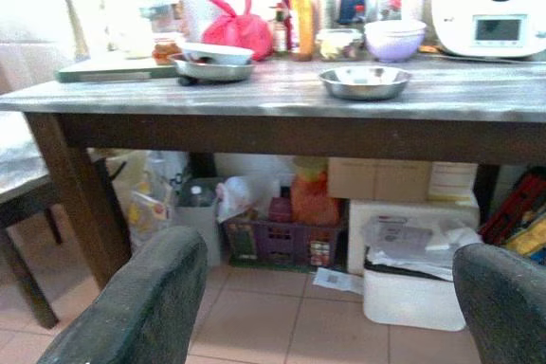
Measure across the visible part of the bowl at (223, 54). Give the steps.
True span ~ 13.0 cm
Edge pixels: (183, 51), (250, 57)
Apparent span = sqrt((250 - 183)**2 + (57 - 51)**2) = 67 px
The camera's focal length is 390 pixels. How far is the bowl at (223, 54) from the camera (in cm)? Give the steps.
Depth = focal length * true span / apparent span = 390 * 13.0 / 67 = 75.7 cm
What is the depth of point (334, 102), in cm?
61.3
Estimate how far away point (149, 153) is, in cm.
125.0
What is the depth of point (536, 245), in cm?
101.1
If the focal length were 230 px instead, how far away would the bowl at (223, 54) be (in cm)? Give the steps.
Depth = focal length * true span / apparent span = 230 * 13.0 / 67 = 44.6 cm
